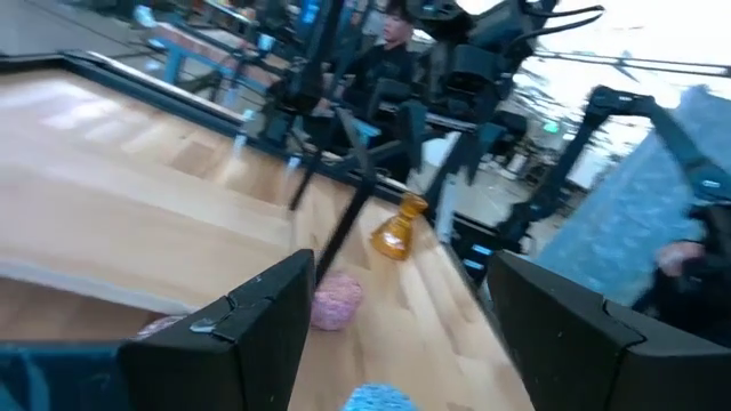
Which is more close to camera, pixel (149, 91) or pixel (26, 145)? Reply in plain English. Pixel (26, 145) is in front.
Is pixel (103, 22) nearer to the camera than pixel (193, 234), or the other way round? Reply in plain English. The closer one is pixel (193, 234).
Can you tell me whether pixel (46, 69) or pixel (602, 209) is closer to the camera? Reply in plain English. Pixel (46, 69), I think.
How far does pixel (332, 18) lie from the point of view of this shot? (in cm) Round it. Reply in plain English. It's about 64 centimetres away.
Any idea how far pixel (103, 22) is from pixel (193, 234)? (in cm) Round it. Reply in plain English. 409 centimetres
